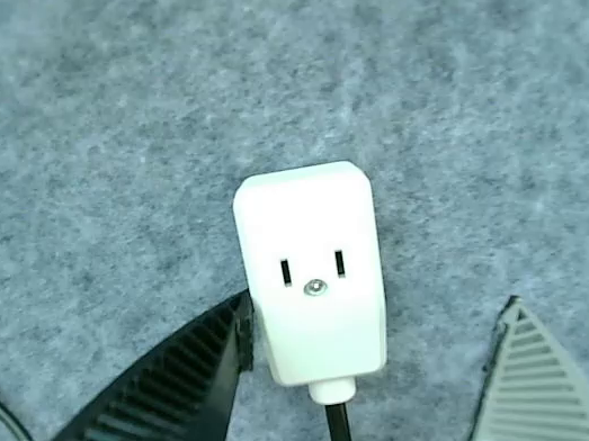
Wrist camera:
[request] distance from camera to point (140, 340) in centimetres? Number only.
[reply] 14.1
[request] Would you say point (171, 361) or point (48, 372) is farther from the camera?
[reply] point (48, 372)
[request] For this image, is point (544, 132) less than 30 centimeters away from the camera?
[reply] yep
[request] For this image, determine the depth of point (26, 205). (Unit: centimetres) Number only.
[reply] 13.1
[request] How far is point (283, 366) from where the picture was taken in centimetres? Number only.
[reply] 11.8
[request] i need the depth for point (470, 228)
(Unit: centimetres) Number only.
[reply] 12.9
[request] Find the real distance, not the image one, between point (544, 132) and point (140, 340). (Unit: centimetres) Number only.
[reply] 11.7
